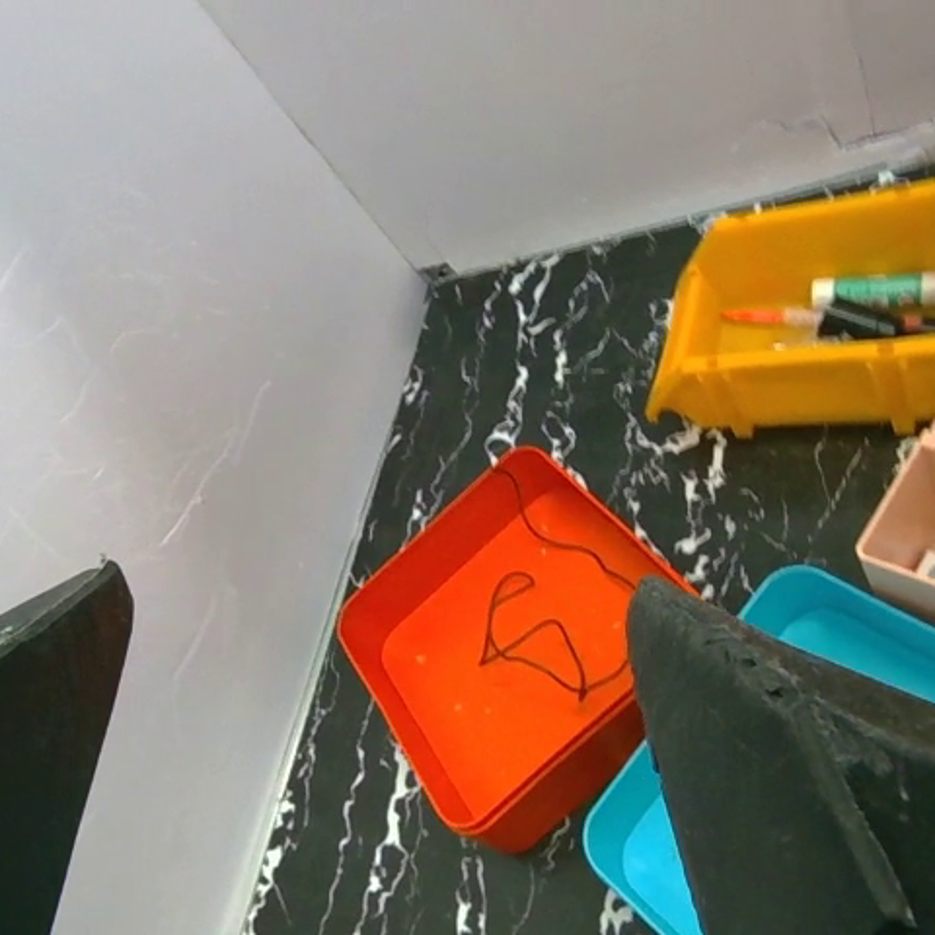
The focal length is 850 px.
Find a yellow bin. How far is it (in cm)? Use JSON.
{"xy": [745, 374], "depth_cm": 47.6}
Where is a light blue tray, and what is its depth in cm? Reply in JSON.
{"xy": [807, 608], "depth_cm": 44.9}
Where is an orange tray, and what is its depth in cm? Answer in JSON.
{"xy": [486, 618], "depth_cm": 56.8}
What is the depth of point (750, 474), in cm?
51.9
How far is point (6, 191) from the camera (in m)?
0.502
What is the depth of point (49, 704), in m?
0.113
